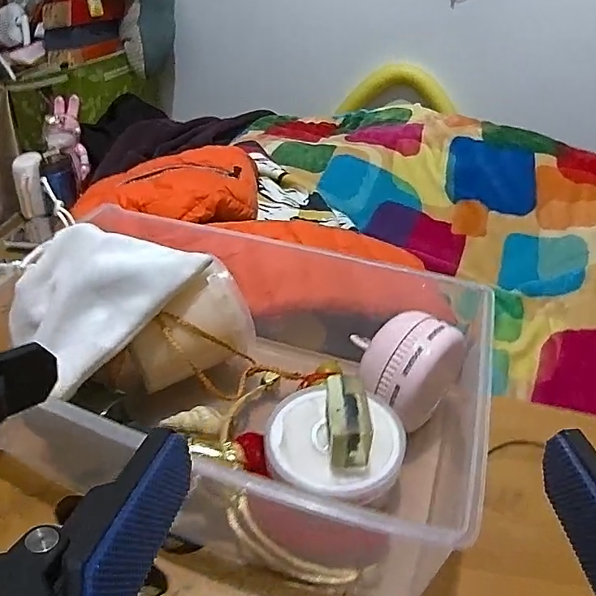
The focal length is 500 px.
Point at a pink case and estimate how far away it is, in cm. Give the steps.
Location: (414, 356)
Opposite edges: (385, 400), (441, 321)
Apparent size = √((441 - 385)² + (400 - 321)²) = 97 px
True size ≈ 4.8 cm
Depth = focal length · true size / apparent size = 500 · 4.8 / 97 = 24.7 cm
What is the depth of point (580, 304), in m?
0.568
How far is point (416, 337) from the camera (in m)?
0.241
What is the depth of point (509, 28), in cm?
134.9
